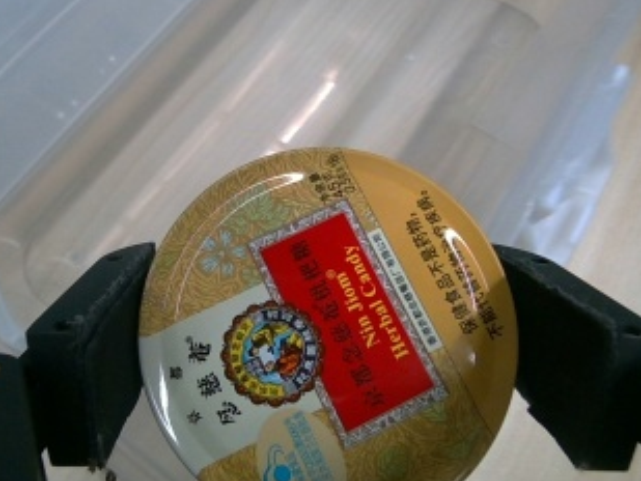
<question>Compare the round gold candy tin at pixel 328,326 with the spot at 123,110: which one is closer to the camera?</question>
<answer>The round gold candy tin at pixel 328,326</answer>
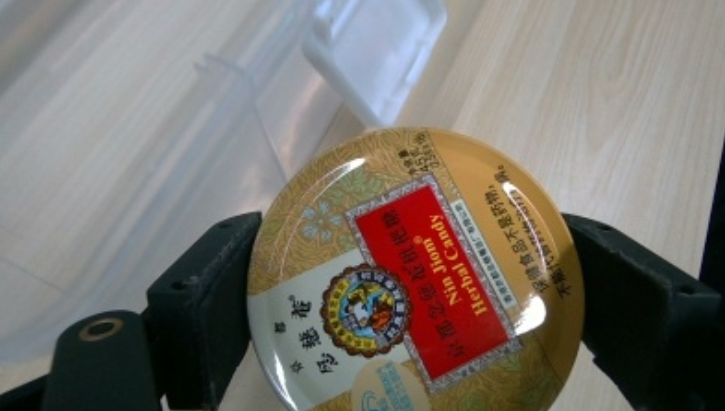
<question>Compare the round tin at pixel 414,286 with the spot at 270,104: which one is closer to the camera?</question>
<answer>The round tin at pixel 414,286</answer>
